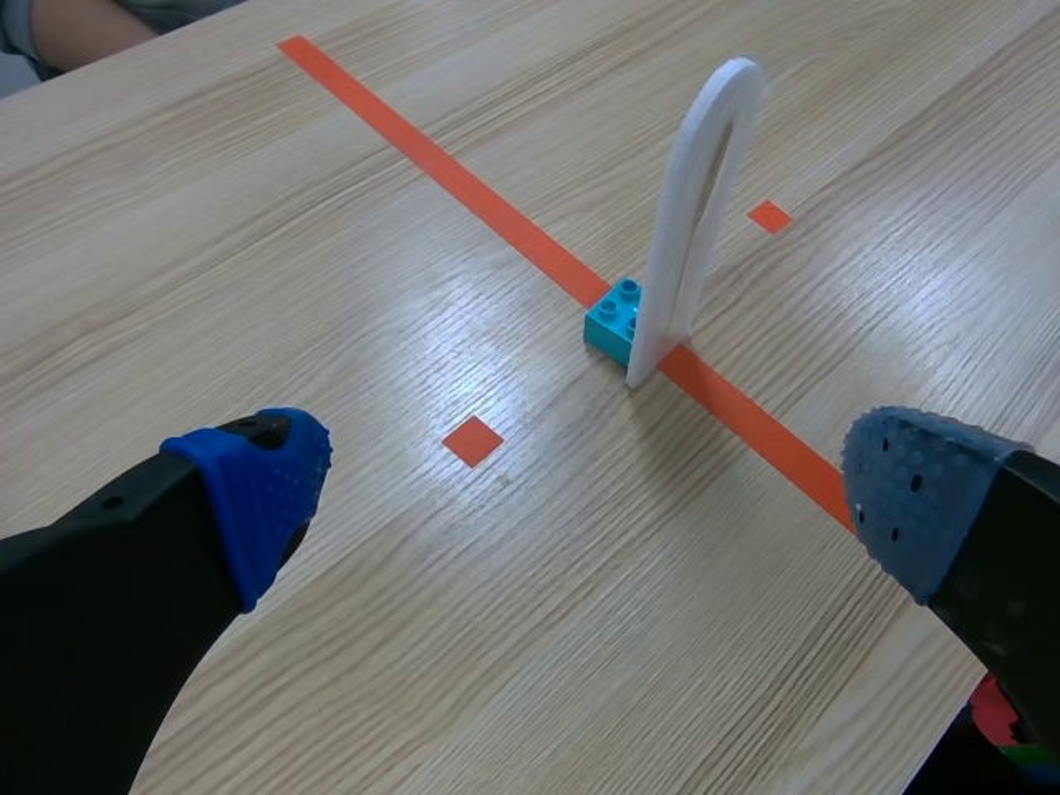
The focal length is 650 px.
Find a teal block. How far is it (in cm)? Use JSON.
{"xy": [616, 318], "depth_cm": 30.2}
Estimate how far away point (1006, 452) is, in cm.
7.9
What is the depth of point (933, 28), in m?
0.46
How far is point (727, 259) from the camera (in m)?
0.35
